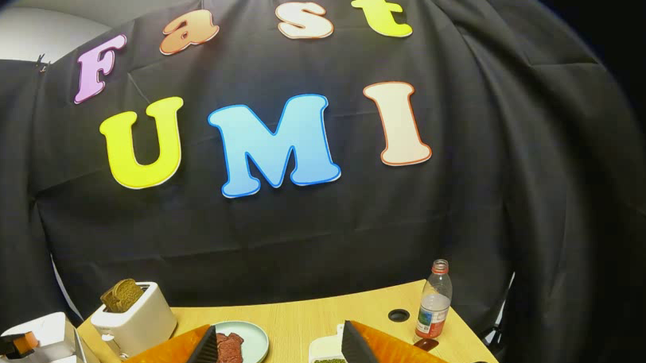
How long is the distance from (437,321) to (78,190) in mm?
1110

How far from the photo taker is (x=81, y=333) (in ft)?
1.174

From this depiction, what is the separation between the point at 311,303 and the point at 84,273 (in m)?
0.843

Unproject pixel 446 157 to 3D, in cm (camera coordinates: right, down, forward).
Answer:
(40.2, -10.0, 75.9)

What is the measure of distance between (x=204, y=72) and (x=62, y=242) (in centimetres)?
87.5

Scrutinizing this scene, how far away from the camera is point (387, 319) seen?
1.668ft

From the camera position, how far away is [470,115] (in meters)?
0.741

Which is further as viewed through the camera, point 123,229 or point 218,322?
point 123,229

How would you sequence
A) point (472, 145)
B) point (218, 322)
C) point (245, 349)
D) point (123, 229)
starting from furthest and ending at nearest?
1. point (472, 145)
2. point (123, 229)
3. point (218, 322)
4. point (245, 349)

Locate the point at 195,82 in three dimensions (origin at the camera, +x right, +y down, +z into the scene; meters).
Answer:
(-0.360, -0.360, 0.653)

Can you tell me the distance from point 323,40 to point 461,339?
3.222 feet

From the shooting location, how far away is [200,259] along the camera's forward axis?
0.665 meters

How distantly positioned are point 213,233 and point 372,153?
52.9 cm

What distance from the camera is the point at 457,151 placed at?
0.750 metres

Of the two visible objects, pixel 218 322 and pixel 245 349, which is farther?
pixel 218 322

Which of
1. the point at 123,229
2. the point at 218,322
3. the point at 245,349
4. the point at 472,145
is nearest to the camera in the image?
the point at 245,349

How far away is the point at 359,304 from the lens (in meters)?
0.589

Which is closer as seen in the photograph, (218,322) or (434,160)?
(218,322)

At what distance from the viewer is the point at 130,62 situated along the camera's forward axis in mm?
609

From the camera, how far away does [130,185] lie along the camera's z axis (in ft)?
2.021

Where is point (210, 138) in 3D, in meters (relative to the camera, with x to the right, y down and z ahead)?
(-0.308, -0.147, 0.665)

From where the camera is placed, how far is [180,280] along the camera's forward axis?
0.654 metres

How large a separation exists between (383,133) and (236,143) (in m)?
0.421
